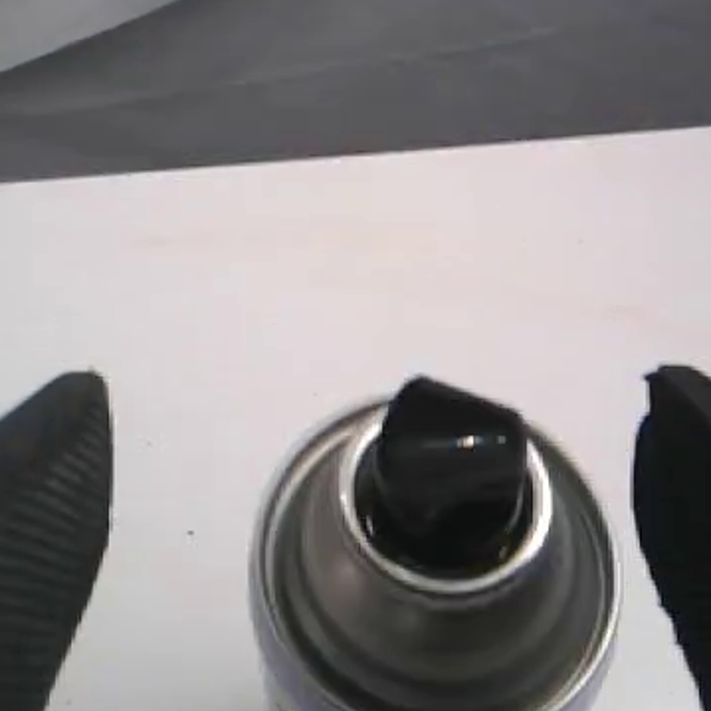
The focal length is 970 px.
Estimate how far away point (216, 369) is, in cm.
34.4
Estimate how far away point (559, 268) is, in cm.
38.2
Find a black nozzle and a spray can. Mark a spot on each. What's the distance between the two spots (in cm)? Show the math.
Black nozzle: at (444, 480), depth ≈ 13.7 cm
Spray can: at (436, 557), depth ≈ 14.0 cm
Difference across the image ≈ 1.2 cm
Depth difference = 14.0 - 13.7 = 0.3 cm
Total distance = sqrt(difference across the image^2 + depth difference^2) = sqrt(1.2^2 + 0.3^2) = 1.2 cm
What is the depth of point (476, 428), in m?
0.140
